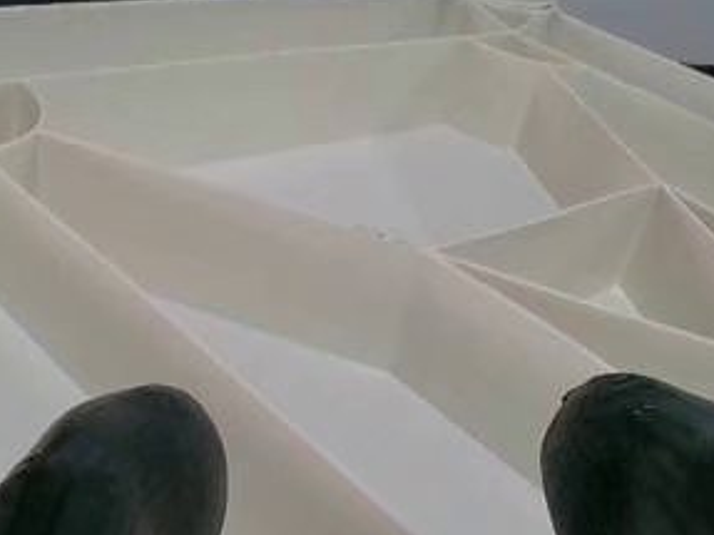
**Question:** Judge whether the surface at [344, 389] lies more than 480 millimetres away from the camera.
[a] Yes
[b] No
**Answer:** b

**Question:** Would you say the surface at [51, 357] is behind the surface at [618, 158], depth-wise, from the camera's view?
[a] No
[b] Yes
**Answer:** a

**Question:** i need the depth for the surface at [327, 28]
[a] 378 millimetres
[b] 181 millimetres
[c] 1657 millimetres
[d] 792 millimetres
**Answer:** a

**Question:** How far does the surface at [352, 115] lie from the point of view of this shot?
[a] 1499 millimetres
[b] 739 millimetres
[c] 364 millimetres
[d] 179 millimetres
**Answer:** c

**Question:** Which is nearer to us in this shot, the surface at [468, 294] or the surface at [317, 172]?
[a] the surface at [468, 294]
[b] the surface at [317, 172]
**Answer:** a

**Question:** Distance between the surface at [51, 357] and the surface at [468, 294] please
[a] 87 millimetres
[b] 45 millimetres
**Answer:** a

